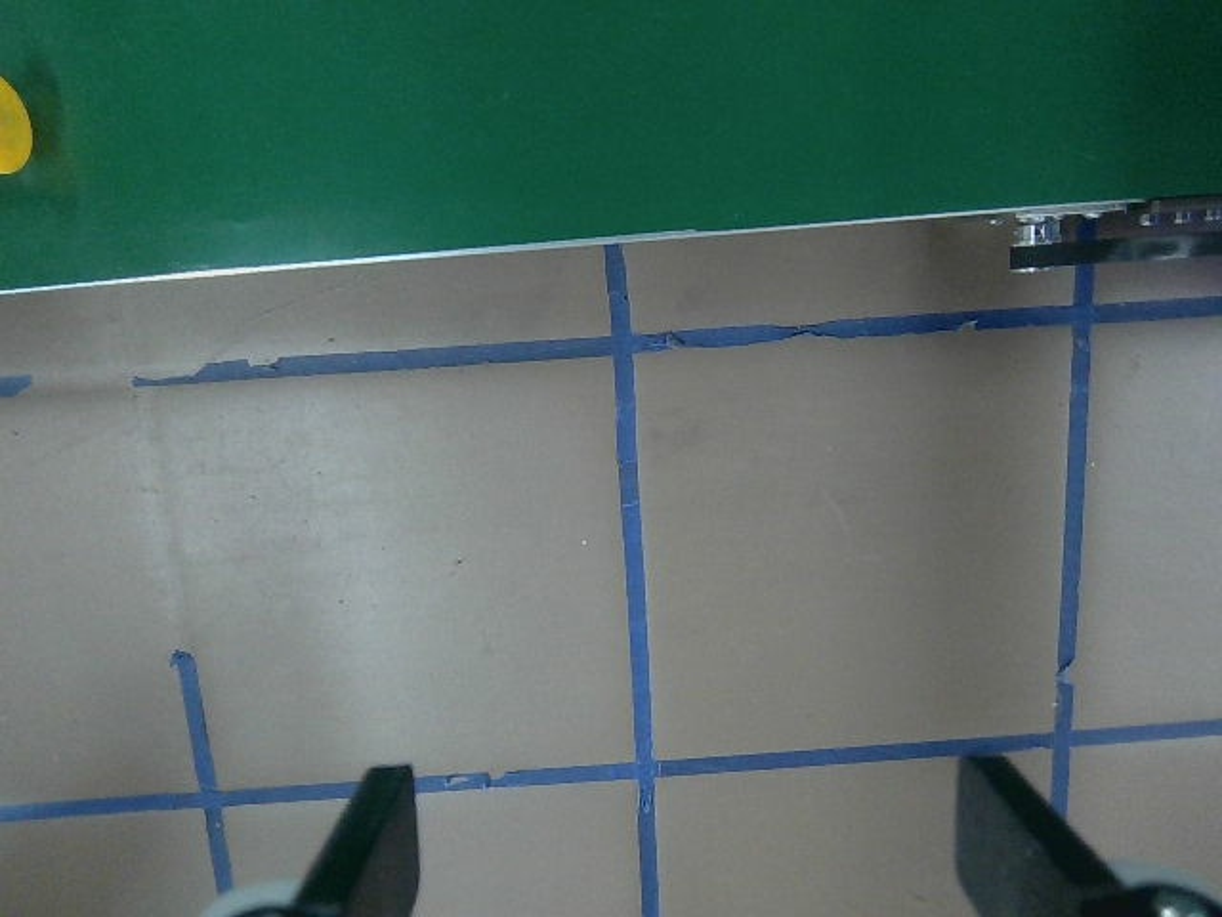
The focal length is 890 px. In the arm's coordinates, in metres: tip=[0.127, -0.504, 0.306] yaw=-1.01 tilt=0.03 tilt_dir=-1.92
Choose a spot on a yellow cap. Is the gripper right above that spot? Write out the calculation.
Yellow cap: pixel (14, 119)
Spot straight below the gripper: (627, 488)
Gap right in the picture ≈ -0.245 m
Gap up in the picture ≈ 0.172 m
Picture right, in the arm's axes = (cos(yaw), sin(yaw)) = (cos(-1.01), sin(-1.01)) = (0.532, -0.847)
Picture up, in the arm's axes = (-sin(yaw), cos(yaw)) = (0.847, 0.532)
Move = gap right · picture right + gap up · picture up = -0.245 · (0.532, -0.847) + 0.172 · (0.847, 0.532) = (0.015, 0.299) m
Goal = tip + move = (0.127, -0.504) + (0.015, 0.299) = (0.142, -0.205) m
Distance to move = √(0.015² + 0.299²) = 0.299 m
Lined up (within 0.02 m)? 0.299 ≥ 0.02, so no
